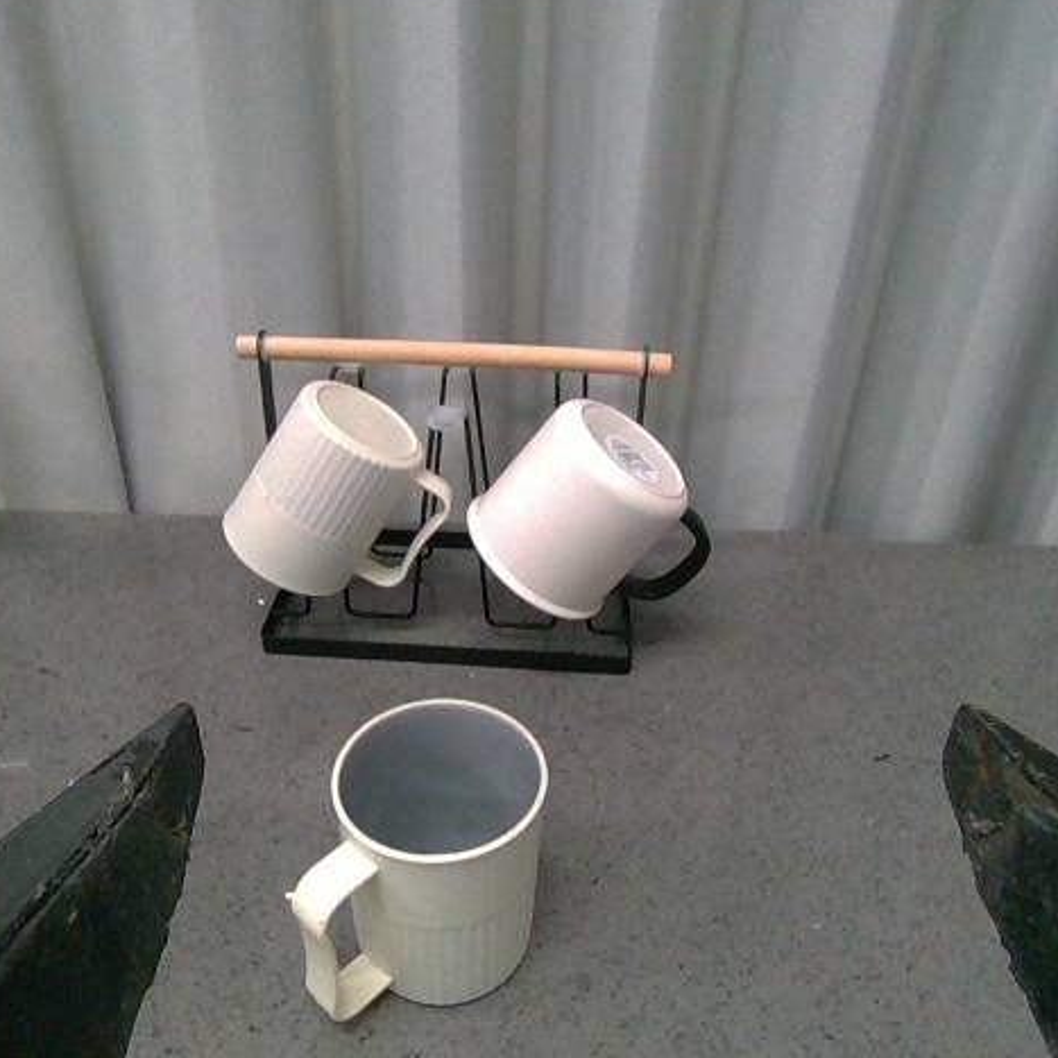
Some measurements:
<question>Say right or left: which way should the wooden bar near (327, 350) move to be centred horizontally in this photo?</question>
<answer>right</answer>
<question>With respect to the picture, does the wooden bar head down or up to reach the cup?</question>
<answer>down</answer>
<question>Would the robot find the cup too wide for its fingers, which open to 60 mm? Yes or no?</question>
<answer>Yes</answer>
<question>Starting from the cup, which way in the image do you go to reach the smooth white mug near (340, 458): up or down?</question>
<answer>up</answer>
